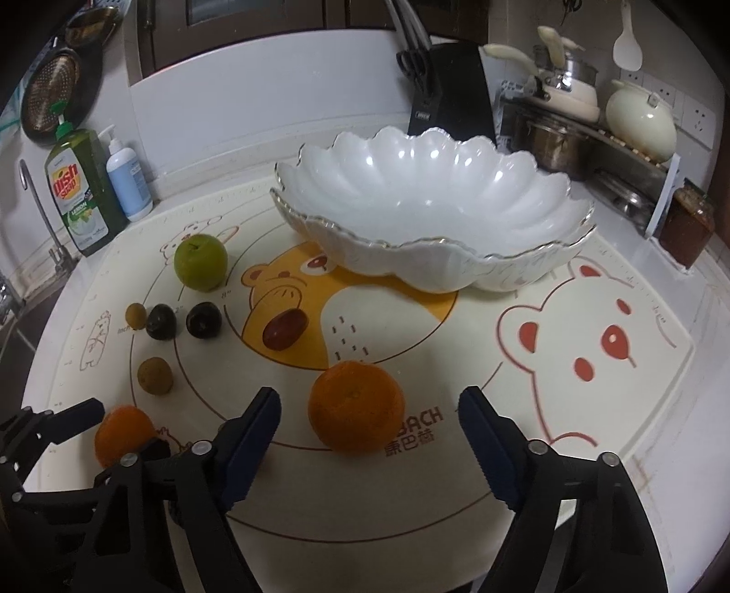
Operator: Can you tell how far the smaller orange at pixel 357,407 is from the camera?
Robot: 4.5 inches.
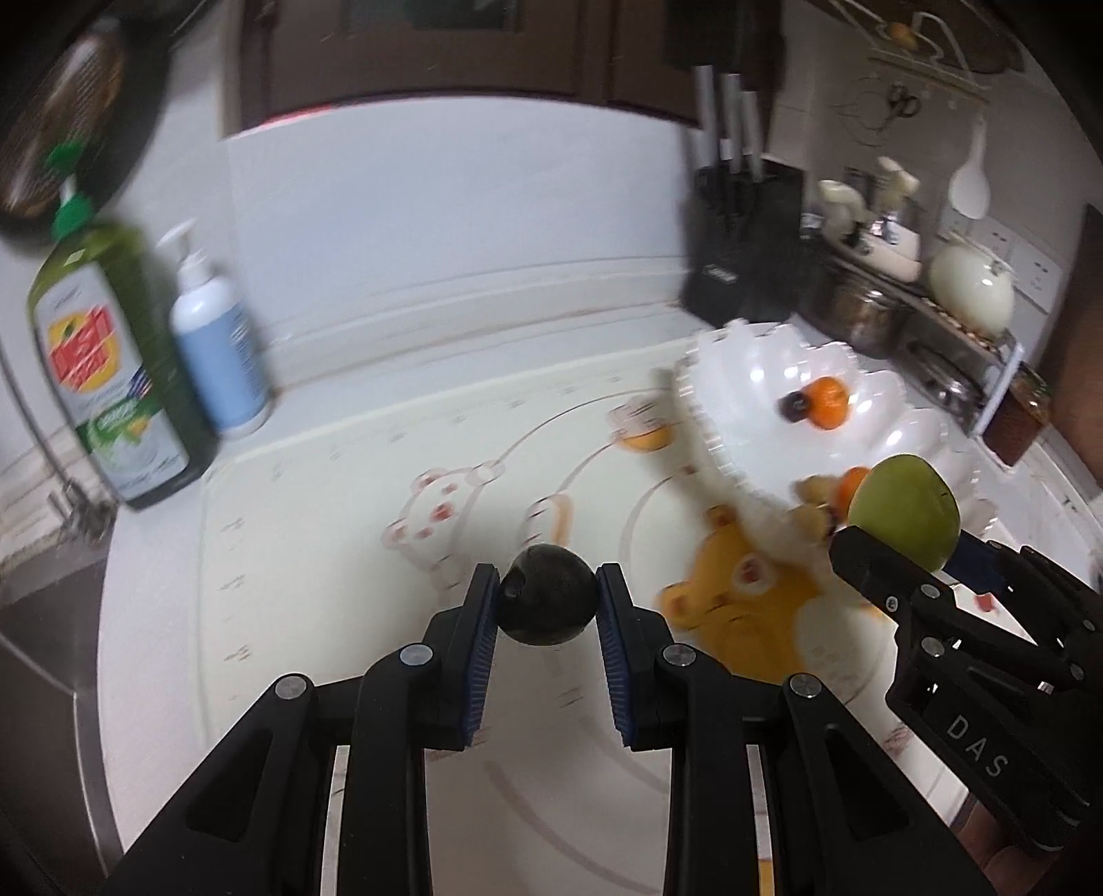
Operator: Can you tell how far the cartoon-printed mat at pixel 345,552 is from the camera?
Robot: 9.1 inches.
